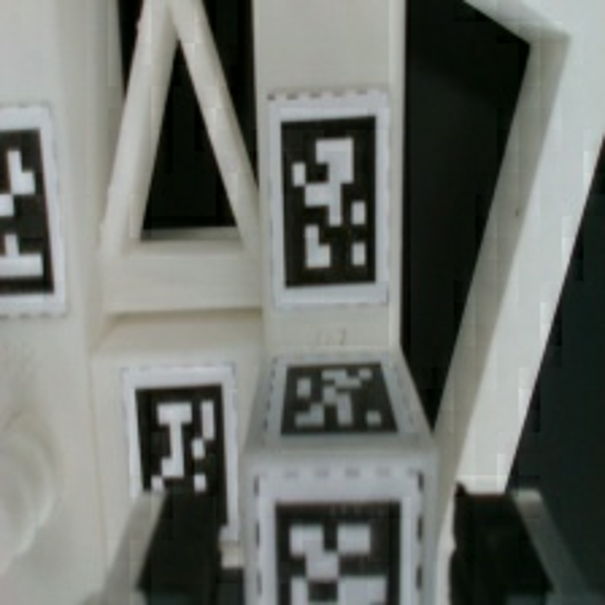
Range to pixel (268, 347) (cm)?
The depth is 9.4 cm.
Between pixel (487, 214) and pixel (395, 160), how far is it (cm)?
approx 11.6 cm
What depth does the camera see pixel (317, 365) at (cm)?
Estimated at 8.6 cm.
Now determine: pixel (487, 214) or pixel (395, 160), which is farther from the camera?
Pixel (487, 214) is the more distant one.
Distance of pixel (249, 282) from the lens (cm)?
About 10.1 cm.
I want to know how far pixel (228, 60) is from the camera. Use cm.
Pixel (228, 60) sits about 18.2 cm away.
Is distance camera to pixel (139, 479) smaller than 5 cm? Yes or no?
no
